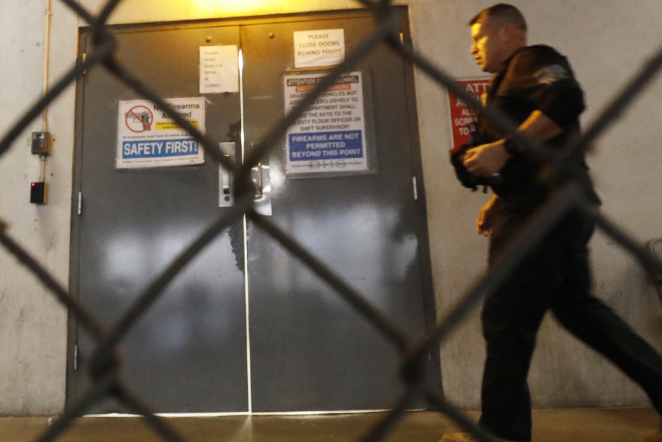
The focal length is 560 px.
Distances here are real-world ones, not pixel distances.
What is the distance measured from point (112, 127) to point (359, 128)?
1.29 metres

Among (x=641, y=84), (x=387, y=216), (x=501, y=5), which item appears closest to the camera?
(x=641, y=84)

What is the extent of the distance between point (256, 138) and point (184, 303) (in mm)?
914

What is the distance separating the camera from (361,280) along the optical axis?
2741mm

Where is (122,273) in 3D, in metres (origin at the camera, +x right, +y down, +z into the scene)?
(-1.03, 0.27, 2.90)

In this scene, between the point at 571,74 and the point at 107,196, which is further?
the point at 107,196

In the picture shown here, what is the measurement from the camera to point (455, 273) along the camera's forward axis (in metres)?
2.71

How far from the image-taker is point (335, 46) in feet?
9.98

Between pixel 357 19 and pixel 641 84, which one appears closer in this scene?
pixel 641 84

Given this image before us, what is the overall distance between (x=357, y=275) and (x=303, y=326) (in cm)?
36

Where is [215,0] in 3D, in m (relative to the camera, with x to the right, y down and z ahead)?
(-0.61, -1.18, 3.13)

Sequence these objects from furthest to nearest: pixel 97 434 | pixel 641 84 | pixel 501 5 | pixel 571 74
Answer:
1. pixel 97 434
2. pixel 501 5
3. pixel 571 74
4. pixel 641 84

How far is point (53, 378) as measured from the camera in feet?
9.31

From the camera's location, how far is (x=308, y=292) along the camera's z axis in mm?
2755

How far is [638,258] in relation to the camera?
0.38 metres

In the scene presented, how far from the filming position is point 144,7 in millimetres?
3177

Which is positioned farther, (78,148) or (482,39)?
(78,148)

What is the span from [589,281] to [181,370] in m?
1.95

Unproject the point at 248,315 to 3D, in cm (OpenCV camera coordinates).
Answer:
(-40, 46, 277)

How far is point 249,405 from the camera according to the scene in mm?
2683

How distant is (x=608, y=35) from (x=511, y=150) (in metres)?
1.84

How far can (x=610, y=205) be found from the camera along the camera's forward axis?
269cm

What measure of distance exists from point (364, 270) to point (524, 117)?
131 cm
